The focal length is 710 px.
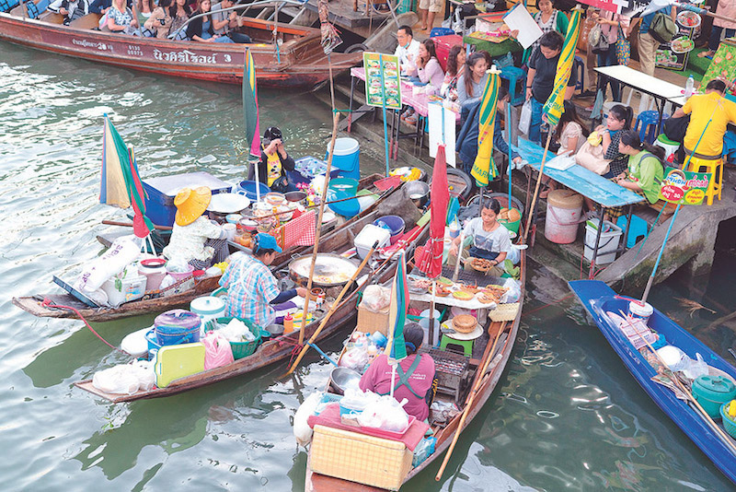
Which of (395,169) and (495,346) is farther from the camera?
(395,169)

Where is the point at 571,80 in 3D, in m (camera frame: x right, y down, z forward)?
(3.00, -2.43, 10.38)

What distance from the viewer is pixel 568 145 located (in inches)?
364

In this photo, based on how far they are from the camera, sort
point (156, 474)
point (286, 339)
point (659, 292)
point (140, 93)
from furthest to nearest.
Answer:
point (140, 93) → point (659, 292) → point (286, 339) → point (156, 474)

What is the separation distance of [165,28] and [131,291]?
9235mm

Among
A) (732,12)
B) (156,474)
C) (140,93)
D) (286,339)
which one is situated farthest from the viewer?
(140,93)

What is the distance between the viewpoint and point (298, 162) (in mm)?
10656

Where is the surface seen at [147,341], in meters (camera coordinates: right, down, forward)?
(-2.19, 0.95, 7.01)

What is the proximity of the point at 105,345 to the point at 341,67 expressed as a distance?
8181mm

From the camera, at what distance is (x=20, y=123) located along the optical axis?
1302cm

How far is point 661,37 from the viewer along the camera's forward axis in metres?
10.5

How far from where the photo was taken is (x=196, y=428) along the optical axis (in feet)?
22.0

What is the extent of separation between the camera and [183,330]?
266 inches

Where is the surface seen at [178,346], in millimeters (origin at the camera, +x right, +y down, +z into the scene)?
(-1770, 939, 6570)

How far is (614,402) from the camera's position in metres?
7.12

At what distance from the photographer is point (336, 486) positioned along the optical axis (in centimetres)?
550

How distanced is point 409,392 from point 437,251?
5.46ft

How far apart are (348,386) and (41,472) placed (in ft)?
9.08

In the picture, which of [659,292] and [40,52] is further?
[40,52]

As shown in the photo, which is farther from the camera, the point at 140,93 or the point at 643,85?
the point at 140,93

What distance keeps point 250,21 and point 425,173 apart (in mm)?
7936

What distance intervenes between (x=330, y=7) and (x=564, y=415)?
1154cm

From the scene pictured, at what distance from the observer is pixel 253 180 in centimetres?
970
